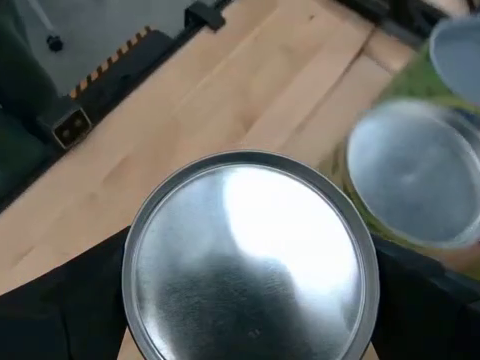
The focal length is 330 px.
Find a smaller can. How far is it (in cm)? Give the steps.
Position in the image: (413, 168)
Edge pixels: (365, 117), (478, 241)
Span in the image = √((478 - 365)² + (241 - 117)²) = 168 px
Physical span ≈ 6.9 cm
Distance from the camera = focal length × physical span / span in the image = 330 × 6.9 / 168 = 13.6 cm
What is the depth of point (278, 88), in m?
0.443
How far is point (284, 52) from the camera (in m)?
0.465
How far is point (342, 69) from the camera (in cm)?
46.1
